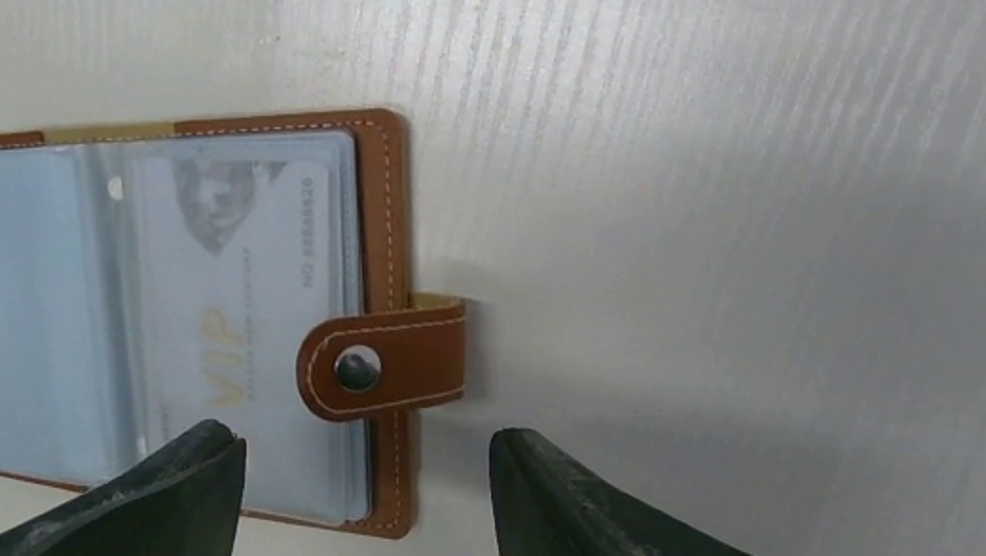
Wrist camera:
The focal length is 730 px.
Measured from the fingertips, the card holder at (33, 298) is 11.7 centimetres away.
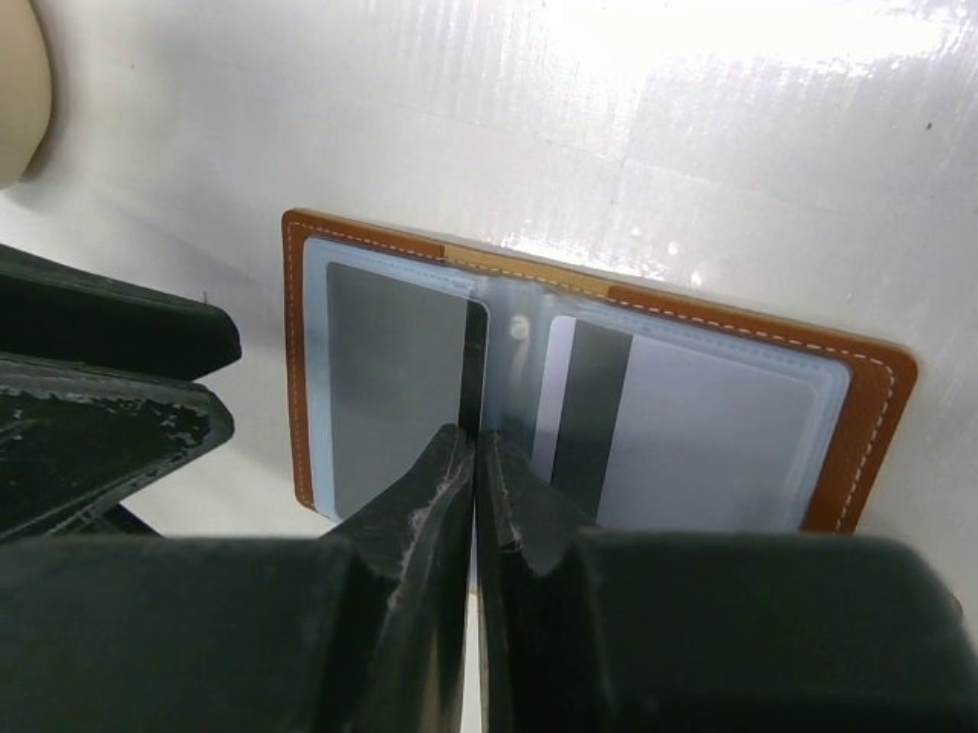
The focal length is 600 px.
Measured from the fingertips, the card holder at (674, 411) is 4.8 centimetres away.
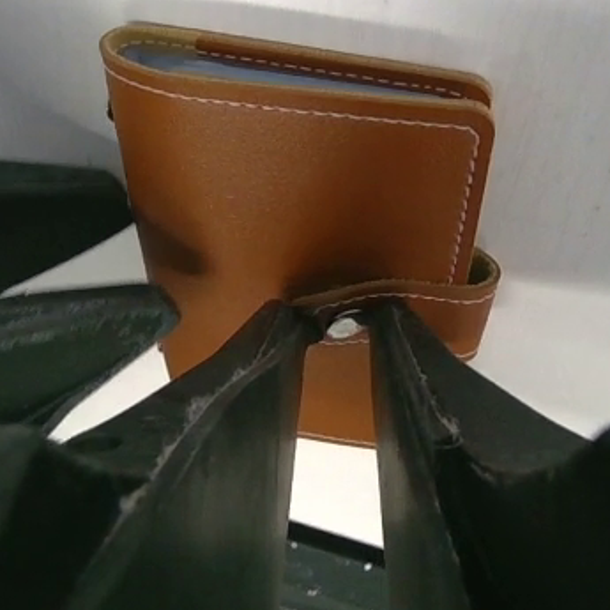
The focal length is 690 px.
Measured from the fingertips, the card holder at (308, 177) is 3.0 centimetres away.
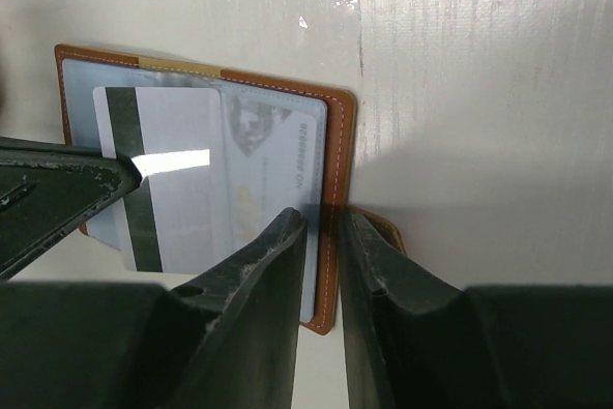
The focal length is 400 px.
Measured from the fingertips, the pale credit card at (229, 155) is 4.5 centimetres away.
